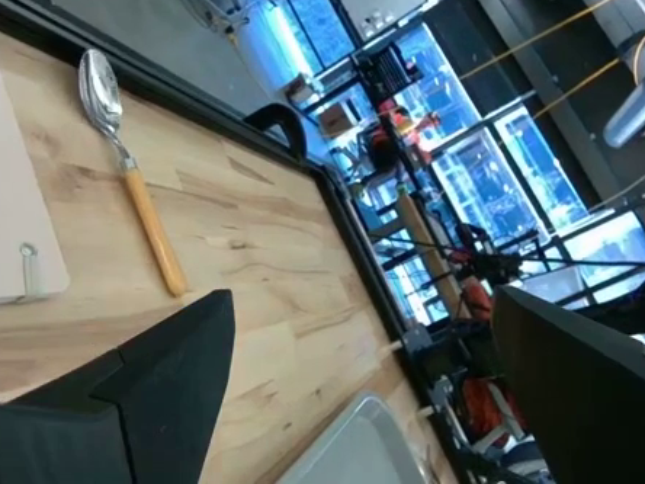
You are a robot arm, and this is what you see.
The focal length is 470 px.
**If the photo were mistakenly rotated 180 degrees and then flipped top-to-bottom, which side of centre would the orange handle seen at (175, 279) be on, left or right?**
Right

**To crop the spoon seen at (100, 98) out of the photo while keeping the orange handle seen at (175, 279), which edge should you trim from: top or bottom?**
Top

